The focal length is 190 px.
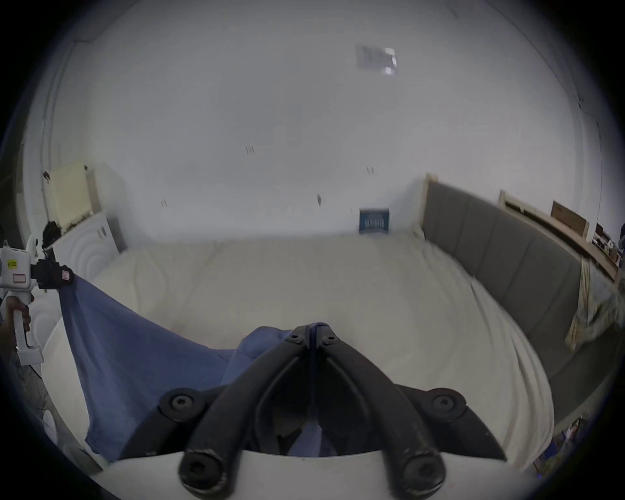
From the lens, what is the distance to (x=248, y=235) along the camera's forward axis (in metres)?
1.035

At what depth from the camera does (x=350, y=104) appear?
0.721 m

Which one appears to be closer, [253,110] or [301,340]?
[301,340]

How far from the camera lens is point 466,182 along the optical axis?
2.905 ft

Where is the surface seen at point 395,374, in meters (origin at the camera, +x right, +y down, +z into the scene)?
(0.180, 0.271, 0.319)

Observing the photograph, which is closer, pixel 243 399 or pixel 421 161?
pixel 243 399

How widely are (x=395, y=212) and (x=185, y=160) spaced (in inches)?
49.27

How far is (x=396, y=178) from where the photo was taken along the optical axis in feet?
2.952

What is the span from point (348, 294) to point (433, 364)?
0.325 m

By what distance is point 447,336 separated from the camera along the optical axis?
368mm

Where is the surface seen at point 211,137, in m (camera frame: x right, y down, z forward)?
(-0.537, -0.598, 0.766)

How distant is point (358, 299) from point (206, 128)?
3.545 feet

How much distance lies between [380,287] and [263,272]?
1.406 ft

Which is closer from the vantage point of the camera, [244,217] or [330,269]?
[330,269]

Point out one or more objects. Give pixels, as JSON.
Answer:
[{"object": "shirt", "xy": [136, 351]}]

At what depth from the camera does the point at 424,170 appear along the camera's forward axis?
87.1 cm

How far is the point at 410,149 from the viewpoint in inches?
32.37

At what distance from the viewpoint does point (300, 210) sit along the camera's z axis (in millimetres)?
978
